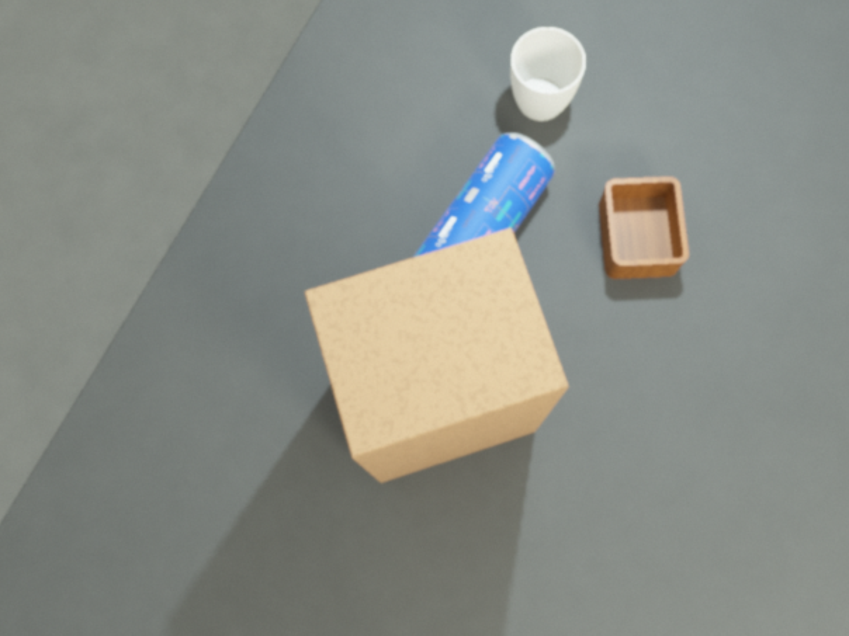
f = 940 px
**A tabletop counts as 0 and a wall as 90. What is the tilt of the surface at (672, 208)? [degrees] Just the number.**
86

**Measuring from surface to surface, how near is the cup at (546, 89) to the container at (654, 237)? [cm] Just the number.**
7.4

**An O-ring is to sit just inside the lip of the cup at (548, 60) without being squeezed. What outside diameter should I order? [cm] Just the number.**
5.5

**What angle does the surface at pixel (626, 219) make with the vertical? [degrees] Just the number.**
90

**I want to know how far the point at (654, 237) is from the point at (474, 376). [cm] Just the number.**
29.7

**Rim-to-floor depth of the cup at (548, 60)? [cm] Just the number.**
6.5

